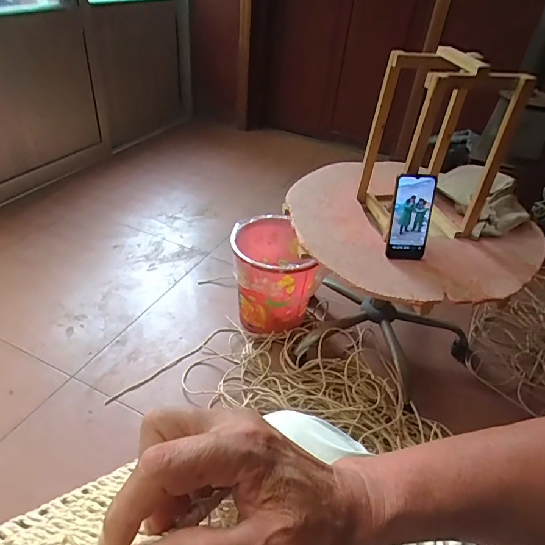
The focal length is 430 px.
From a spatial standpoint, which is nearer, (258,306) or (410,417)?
(410,417)

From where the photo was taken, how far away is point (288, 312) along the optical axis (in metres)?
1.122

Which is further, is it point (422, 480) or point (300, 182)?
point (300, 182)

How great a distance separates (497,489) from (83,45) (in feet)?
5.881

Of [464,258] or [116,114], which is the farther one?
[116,114]

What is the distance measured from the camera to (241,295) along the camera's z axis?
115.9 cm

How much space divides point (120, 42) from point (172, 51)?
25.0cm

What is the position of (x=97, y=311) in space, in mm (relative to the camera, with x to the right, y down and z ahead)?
(-487, 108, 1202)

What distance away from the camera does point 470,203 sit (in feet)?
3.081

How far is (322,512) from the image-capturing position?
227 mm

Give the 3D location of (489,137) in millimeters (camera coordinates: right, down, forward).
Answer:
(805, -502, 1608)

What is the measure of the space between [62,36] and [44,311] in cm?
98.3

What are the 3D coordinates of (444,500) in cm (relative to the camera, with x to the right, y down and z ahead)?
(10.9, 14.5, 27.4)

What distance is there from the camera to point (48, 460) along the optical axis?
0.856m

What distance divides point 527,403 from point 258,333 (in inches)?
26.47

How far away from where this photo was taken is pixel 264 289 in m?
1.068

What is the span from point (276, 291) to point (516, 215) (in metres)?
0.568

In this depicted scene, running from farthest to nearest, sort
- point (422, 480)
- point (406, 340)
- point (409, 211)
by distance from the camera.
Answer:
point (406, 340) → point (409, 211) → point (422, 480)

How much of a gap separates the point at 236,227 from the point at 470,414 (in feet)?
2.485

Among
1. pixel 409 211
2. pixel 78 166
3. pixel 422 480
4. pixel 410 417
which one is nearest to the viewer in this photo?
pixel 422 480

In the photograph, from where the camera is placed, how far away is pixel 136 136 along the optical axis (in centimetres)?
183.0

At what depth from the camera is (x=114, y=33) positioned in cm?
158.9

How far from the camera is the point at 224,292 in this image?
4.256 ft
